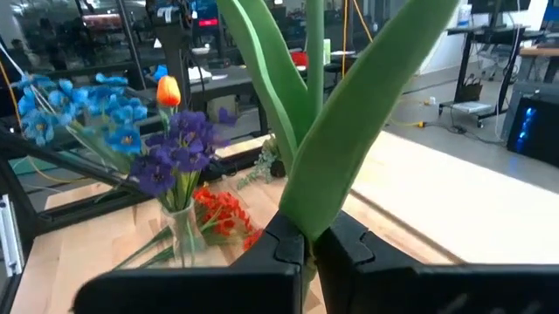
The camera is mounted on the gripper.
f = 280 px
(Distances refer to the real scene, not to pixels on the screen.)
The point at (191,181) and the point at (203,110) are 0.86 m apart.
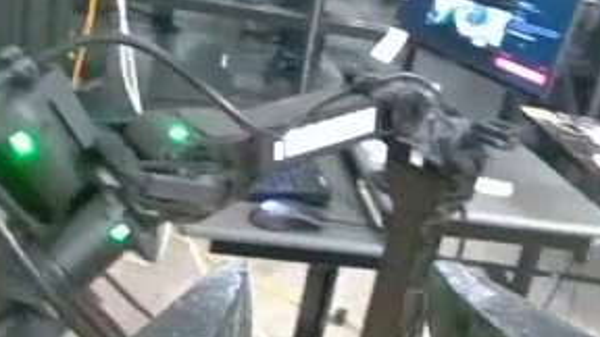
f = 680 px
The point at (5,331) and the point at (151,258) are 0.11 m apart.
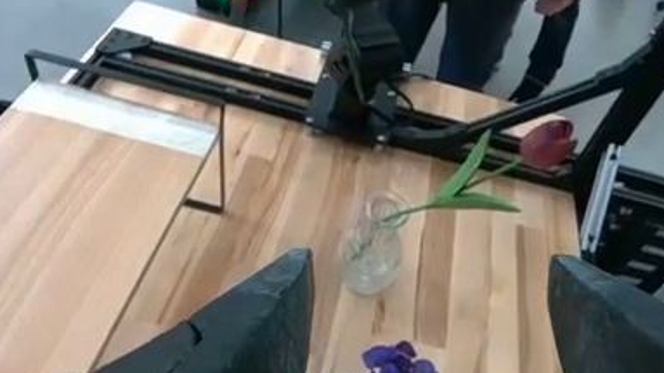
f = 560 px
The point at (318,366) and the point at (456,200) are 0.23 m apart.
